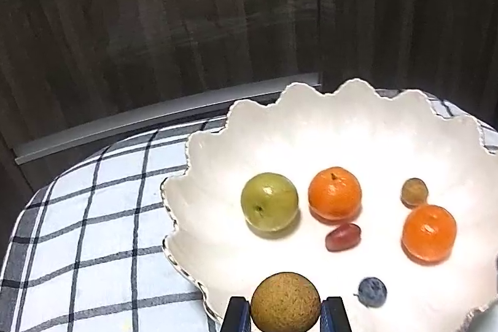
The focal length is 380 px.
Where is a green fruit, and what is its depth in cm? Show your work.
Pixel: (269, 202)
Opposite edges: (241, 209), (298, 200)
Apparent span = √((298 - 241)² + (209 - 200)²) = 58 px
Physical span ≈ 4.6 cm
Distance from the camera = focal length × physical span / apparent span = 380 × 4.6 / 58 = 30.1 cm
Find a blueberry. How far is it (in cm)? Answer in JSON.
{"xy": [372, 291], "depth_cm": 26.0}
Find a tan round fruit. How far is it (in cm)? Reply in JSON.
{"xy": [286, 303], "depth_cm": 11.7}
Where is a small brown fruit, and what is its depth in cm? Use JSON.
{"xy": [413, 191], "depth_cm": 31.9}
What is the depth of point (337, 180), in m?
0.309
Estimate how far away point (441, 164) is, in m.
0.337
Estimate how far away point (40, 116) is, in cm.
54.1
